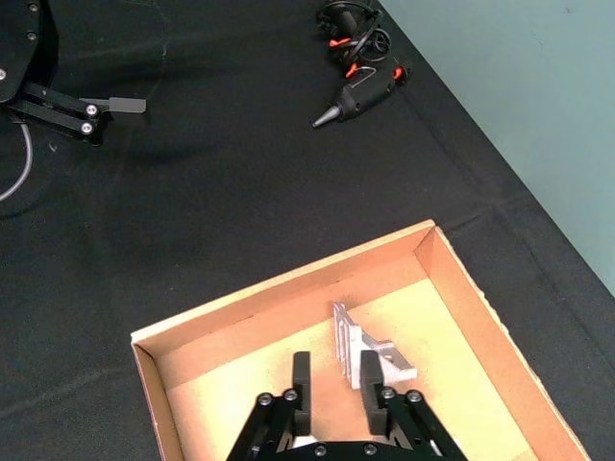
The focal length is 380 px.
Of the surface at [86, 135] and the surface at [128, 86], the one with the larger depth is the surface at [128, 86].
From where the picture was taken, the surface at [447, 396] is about 0.244 metres away.
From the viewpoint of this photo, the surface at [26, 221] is 0.260 metres away.
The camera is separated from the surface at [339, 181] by 0.314 metres.
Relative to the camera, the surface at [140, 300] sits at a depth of 0.247 metres.
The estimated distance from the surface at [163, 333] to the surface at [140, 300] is 0.052 metres.
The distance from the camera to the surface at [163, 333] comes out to 0.206 metres.
